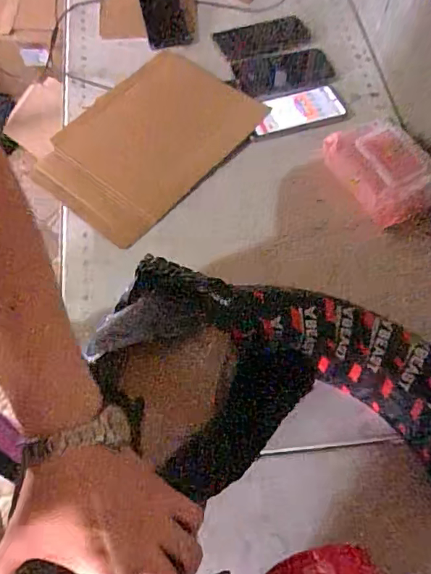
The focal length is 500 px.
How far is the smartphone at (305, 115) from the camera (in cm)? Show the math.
Opposite edges: (253, 134), (347, 110)
Actual span across the line of sight ≈ 15.3 cm
Apparent span = √((347 − 253)² + (134 − 110)²) = 97 px
Depth = focal length × actual span / apparent span = 500 × 15.3 / 97 = 78.9 cm
